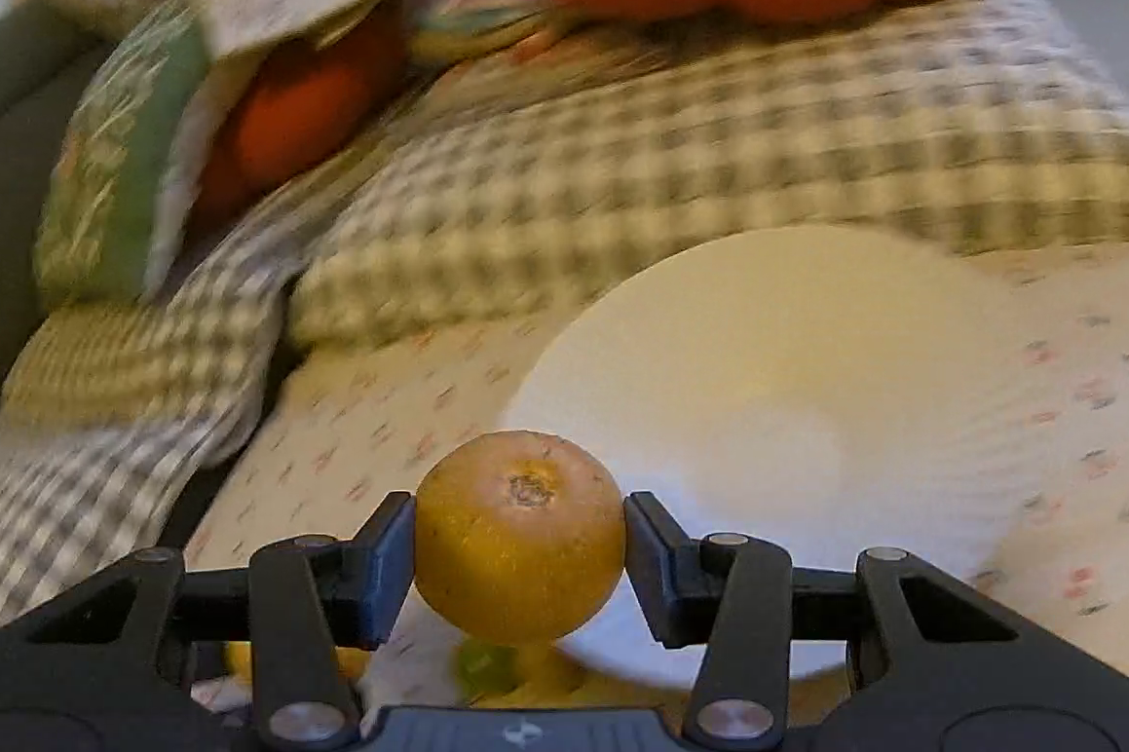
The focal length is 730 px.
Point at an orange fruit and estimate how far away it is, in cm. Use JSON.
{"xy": [516, 516], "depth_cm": 13.3}
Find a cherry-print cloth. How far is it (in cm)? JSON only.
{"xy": [1128, 407], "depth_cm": 21.6}
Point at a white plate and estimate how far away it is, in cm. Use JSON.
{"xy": [819, 389], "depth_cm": 28.6}
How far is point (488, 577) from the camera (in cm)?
13.0
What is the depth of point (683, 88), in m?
0.417
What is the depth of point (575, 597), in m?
0.131
